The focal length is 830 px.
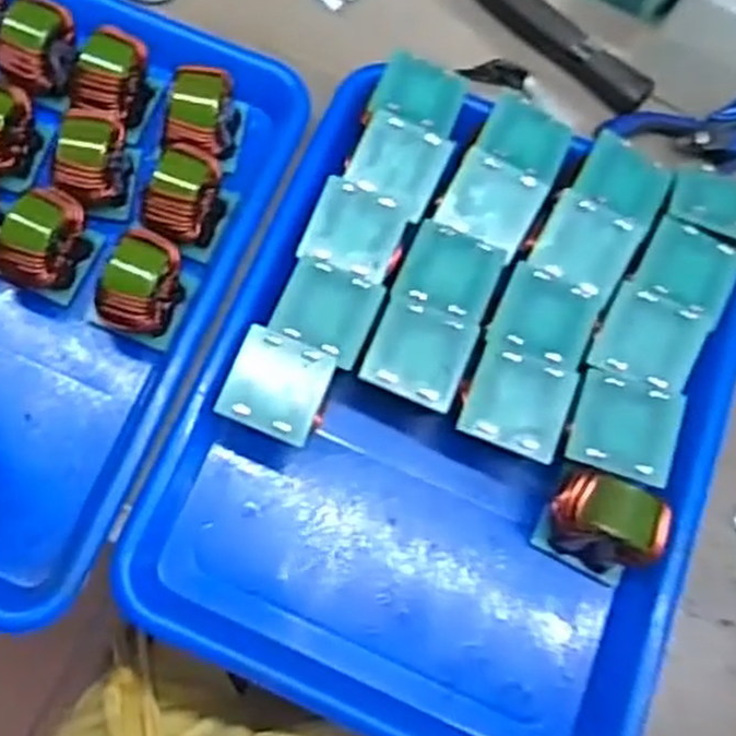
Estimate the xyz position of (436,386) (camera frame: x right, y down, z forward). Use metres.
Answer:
(0.030, 0.008, 0.408)

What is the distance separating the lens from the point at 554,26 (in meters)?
0.52

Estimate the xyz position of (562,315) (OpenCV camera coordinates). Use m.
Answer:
(0.092, -0.027, 0.429)

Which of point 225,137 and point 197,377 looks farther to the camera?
point 225,137

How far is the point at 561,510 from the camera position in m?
0.41

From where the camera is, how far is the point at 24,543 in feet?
1.29

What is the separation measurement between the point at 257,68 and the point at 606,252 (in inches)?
8.41

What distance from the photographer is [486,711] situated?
0.42 m

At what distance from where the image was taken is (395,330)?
41.3 centimetres

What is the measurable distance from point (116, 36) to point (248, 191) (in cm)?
10.8

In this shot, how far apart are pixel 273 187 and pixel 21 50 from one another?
15.4 cm

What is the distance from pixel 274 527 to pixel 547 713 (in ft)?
0.50

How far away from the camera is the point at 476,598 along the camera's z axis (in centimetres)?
43.4

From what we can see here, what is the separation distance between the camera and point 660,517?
0.41m

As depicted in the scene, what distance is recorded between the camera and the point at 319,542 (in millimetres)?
428

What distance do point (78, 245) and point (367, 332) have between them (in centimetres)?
16.2

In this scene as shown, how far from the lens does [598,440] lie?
41.7 cm

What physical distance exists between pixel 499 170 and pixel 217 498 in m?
0.22

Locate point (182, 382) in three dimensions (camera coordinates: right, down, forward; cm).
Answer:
(-9.3, 0.7, 40.6)
